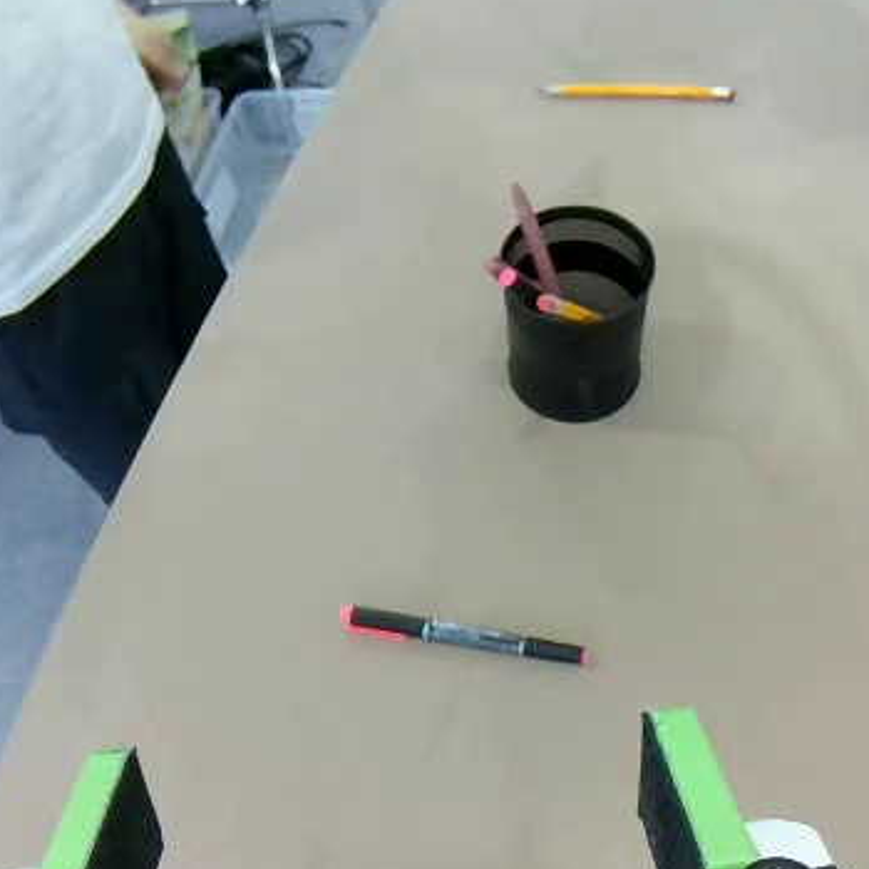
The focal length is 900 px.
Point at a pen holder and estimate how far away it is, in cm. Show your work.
Pixel: (569, 371)
Edge pixels: (559, 417), (589, 206)
Size in pixels = √((589 - 559)² + (417 - 206)²) = 213 px
Actual size ≈ 12.4 cm
Distance = focal length × actual size / size in pixels = 900 × 12.4 / 213 = 52.4 cm
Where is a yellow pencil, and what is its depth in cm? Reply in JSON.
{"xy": [559, 88], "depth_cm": 65.5}
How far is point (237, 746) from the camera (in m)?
0.48
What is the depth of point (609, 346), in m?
0.47
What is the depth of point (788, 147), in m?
0.60
